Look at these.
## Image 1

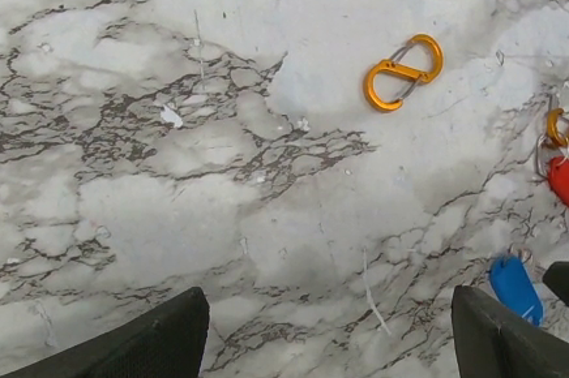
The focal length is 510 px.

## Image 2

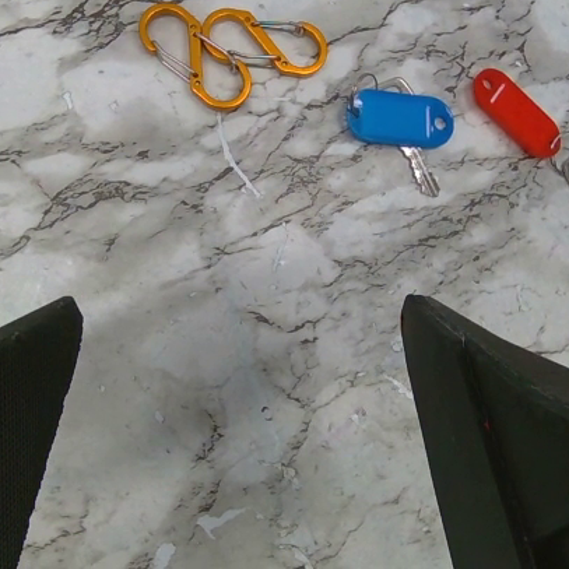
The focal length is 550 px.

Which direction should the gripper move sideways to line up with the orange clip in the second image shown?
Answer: left
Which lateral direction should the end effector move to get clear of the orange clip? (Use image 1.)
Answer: left
